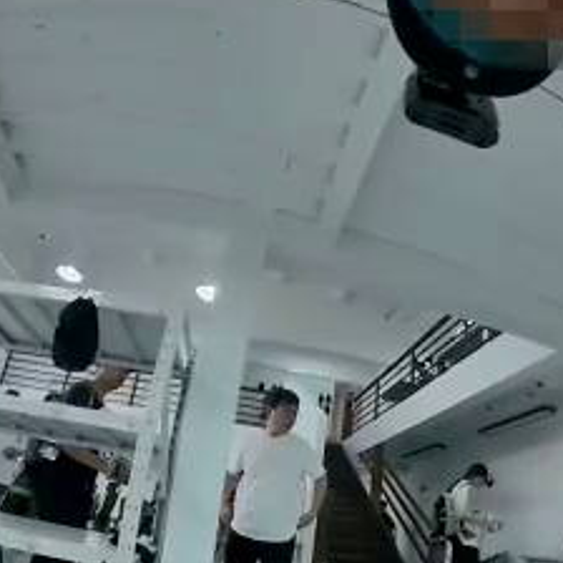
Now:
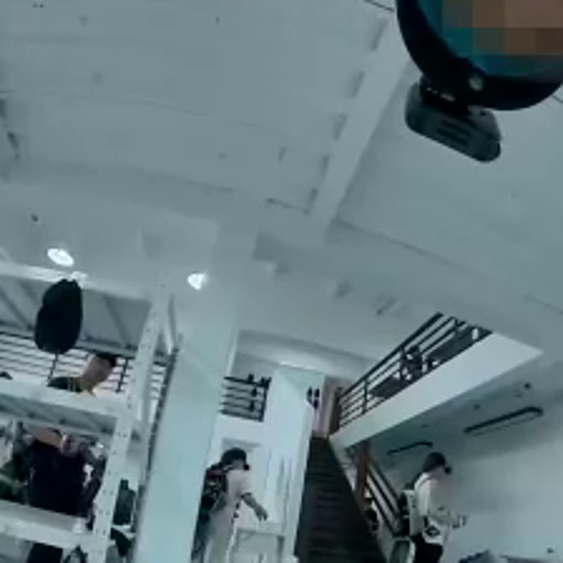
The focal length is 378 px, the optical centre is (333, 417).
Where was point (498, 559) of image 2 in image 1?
[518, 559]
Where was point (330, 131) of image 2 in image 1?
[335, 140]
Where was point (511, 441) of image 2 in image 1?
[525, 440]
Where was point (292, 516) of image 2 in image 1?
[310, 523]
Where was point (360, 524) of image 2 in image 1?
[376, 528]
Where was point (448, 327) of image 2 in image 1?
[458, 329]
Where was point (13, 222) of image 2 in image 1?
[22, 241]
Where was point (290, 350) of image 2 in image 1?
[299, 357]
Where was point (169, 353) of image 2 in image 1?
[185, 366]
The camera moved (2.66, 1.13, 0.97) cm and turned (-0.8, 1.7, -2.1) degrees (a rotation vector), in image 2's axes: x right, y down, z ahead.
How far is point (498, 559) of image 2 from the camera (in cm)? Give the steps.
In image 1: (518, 559)
Lens distortion: too large to triangulate
Depth by eye ≈ 409.0 cm
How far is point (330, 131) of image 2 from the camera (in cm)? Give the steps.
In image 1: (335, 140)
Lens distortion: too large to triangulate
Depth by eye ≈ 154.9 cm
